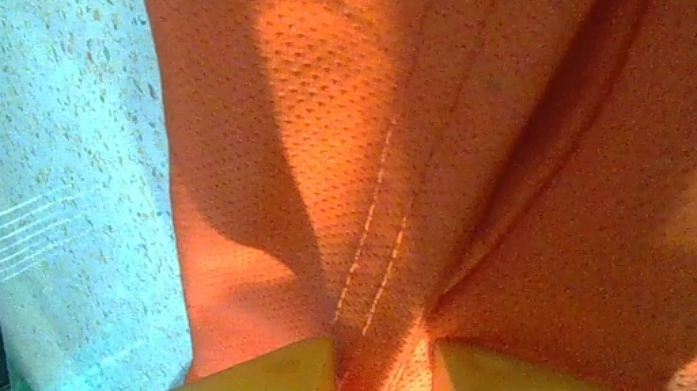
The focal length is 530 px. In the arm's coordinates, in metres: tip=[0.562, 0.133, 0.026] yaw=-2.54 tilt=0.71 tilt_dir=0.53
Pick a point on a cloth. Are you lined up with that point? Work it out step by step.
Cloth: at (487, 80)
Spot straight below the gripper: (386, 363)
Gap right in the image ≈ 0.013 m
Gap up in the image ≈ 0.052 m
Image right, in the arm's axes = (cos(yaw), sin(yaw)) = (cos(-2.54), sin(-2.54)) = (-0.824, -0.566)
Image up, in the arm's axes = (-sin(yaw), cos(yaw)) = (0.566, -0.824)
Move = gap right * image right + gap up * image up = 0.013 * (-0.824, -0.566) + 0.052 * (0.566, -0.824) = (0.019, -0.050) m
Target = tip + move = (0.562, 0.133) + (0.019, -0.050) = (0.581, 0.083) m
Distance to move = sqrt(0.019^2 + (-0.050)^2) = 0.053 m
Lined up (within 0.02 m)? 0.053 >= 0.02, so no
